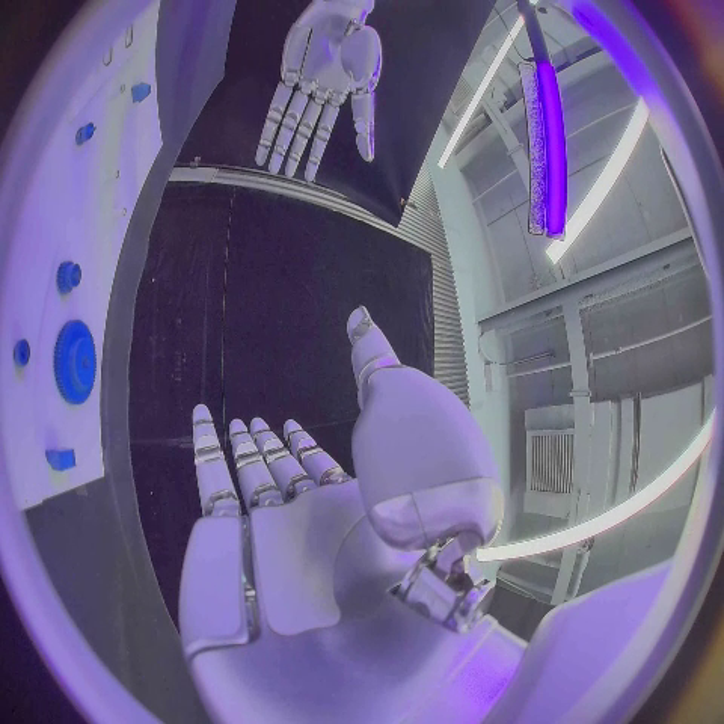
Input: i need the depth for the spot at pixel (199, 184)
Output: The z-distance from the camera to the spot at pixel (199, 184) is 22.4 in.
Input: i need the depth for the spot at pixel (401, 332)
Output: The z-distance from the camera to the spot at pixel (401, 332) is 40.0 in.
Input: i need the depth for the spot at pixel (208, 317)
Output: The z-distance from the camera to the spot at pixel (208, 317) is 25.6 in.
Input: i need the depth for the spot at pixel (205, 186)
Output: The z-distance from the camera to the spot at pixel (205, 186) is 23.0 in.
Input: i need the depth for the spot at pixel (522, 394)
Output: The z-distance from the camera to the spot at pixel (522, 394) is 70.5 in.
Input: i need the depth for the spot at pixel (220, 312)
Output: The z-distance from the camera to the spot at pixel (220, 312) is 26.3 in.
